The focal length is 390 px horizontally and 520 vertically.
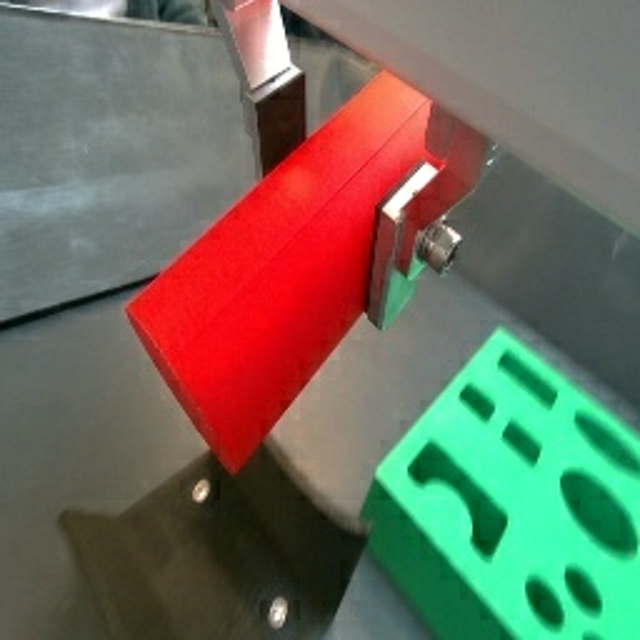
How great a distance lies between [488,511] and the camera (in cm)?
26.2

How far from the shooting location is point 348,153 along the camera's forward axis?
0.125 metres

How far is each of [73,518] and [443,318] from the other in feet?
1.360

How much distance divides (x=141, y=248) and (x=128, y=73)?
0.473ft

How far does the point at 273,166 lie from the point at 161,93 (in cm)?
35.4

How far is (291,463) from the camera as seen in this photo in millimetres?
230

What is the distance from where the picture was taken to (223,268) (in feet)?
0.346

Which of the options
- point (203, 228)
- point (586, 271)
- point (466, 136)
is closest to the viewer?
point (466, 136)

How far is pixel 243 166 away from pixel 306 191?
1.295 ft

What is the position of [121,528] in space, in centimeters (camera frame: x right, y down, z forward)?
(-11.5, 9.4, 23.2)

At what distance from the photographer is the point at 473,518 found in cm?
27.1

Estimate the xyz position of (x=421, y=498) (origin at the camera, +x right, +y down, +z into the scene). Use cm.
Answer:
(6.8, 8.5, 24.5)

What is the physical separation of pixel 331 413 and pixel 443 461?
4.02 inches

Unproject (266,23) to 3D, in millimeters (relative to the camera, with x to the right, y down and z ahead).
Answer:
(-15, -71, 124)

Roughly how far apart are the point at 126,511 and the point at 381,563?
168mm

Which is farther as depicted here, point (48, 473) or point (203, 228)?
point (203, 228)

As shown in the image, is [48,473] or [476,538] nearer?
[48,473]

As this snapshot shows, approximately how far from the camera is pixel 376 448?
33.0cm

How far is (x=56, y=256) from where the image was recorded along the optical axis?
1.106ft

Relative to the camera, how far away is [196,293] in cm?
10.2

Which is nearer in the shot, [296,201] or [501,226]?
[296,201]

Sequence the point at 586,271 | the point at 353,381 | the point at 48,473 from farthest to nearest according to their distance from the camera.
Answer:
1. the point at 586,271
2. the point at 353,381
3. the point at 48,473

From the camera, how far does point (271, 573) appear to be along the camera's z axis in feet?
0.780
